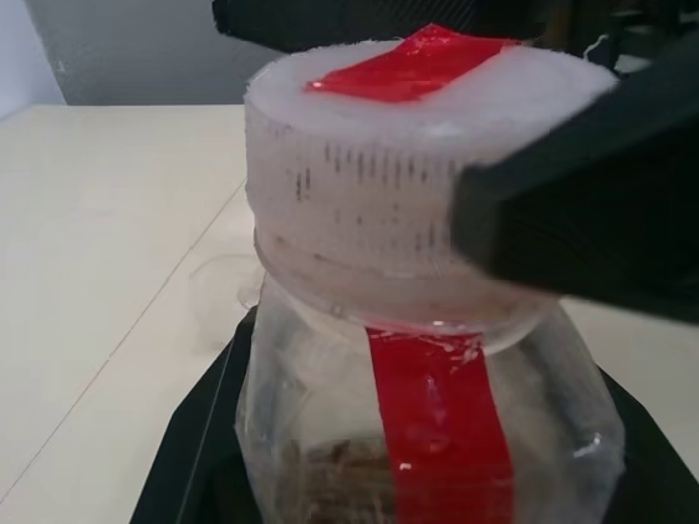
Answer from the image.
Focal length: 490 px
<question>What is the true 3D distance from the spot at pixel (233, 214) to the spot at pixel (682, 23) (cm)? Reply in plain English.</question>
<answer>The spot at pixel (682, 23) lies at a distance from the spot at pixel (233, 214) of about 34.6 cm.</answer>
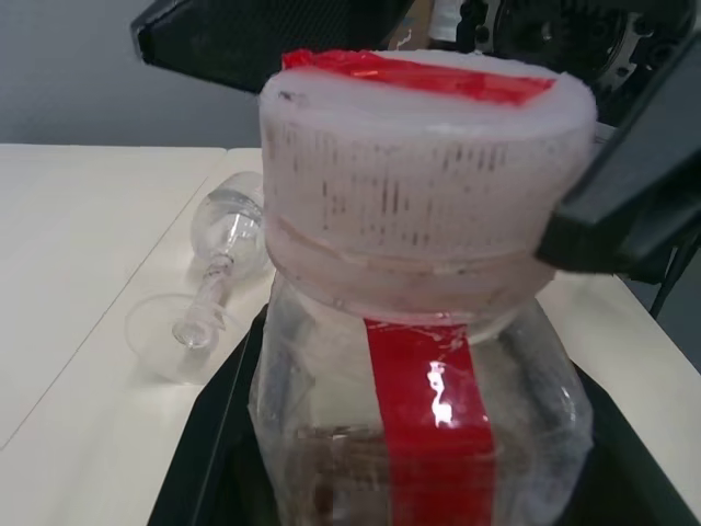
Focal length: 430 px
<question>What is the true 3D distance from the spot at pixel (150, 365) to the spot at pixel (111, 436) (cm)? Reply in plain English.</question>
<answer>The spot at pixel (111, 436) lies at a distance from the spot at pixel (150, 365) of about 5.1 cm.</answer>
